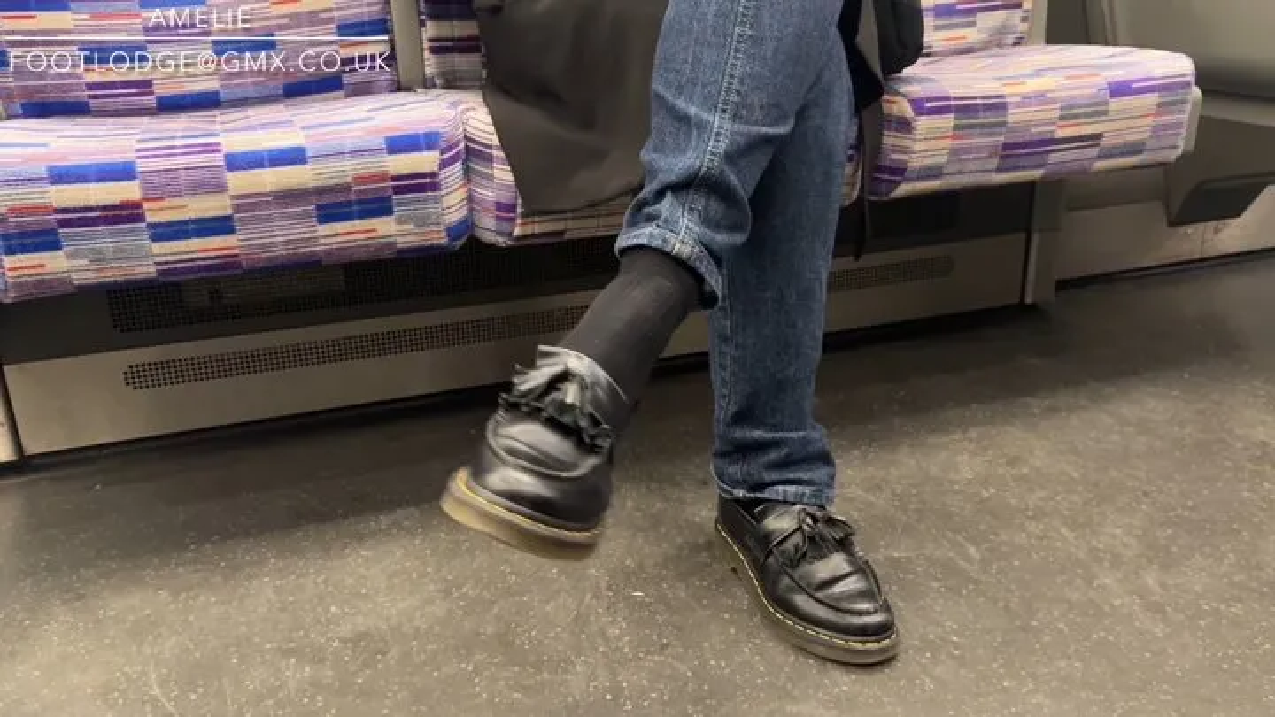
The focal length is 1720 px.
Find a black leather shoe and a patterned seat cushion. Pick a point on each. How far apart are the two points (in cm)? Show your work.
Black leather shoe: at (544, 459), depth ≈ 156.4 cm
Patterned seat cushion: at (505, 197), depth ≈ 203.1 cm
Difference across the image ≈ 29.2 cm
Depth difference = 203.1 − 156.4 = 46.7 cm
Straight-line distance = √(difference across the image² + depth difference²) = √(29.2² + 46.7²) = 55.1 cm
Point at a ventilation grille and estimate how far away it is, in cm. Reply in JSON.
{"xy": [450, 335], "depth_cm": 248.6}
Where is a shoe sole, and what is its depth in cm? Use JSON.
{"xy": [806, 631], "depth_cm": 182.6}
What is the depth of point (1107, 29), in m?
2.75
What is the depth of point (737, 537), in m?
1.96
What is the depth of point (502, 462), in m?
1.57
